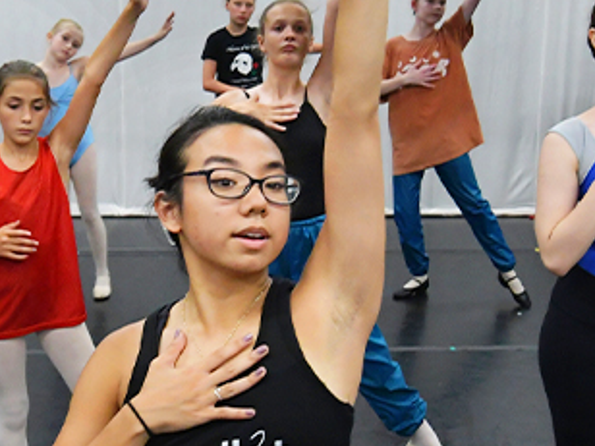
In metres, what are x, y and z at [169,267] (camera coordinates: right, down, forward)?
(-0.80, 0.27, 6.11)

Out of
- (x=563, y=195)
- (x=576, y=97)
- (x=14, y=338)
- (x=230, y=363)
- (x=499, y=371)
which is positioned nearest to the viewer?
(x=230, y=363)

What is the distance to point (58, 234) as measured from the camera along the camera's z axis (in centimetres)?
280

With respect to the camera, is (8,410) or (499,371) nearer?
(8,410)

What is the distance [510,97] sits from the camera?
7.62 meters

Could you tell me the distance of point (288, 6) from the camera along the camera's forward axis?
3.15m

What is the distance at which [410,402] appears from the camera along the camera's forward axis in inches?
124

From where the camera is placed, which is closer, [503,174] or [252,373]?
[252,373]

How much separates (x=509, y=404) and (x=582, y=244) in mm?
2054

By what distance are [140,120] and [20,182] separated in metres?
4.77

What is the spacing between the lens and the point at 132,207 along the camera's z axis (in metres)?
7.64

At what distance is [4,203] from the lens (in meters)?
2.73

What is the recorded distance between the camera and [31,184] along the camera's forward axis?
277 centimetres

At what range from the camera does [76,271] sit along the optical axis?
2.86m

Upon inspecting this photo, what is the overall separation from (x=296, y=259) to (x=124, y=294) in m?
2.58

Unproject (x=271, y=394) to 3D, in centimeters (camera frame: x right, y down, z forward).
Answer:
(-3, 22, 126)

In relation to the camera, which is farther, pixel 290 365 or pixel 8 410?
pixel 8 410

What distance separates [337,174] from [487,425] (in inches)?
109

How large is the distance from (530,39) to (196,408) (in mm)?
6771

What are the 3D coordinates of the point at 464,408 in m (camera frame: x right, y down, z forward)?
(0.66, 0.73, 4.02)

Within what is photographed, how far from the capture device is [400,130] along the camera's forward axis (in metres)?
5.23

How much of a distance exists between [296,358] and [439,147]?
3.96 meters

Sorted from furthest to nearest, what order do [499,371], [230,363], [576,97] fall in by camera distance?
[576,97]
[499,371]
[230,363]
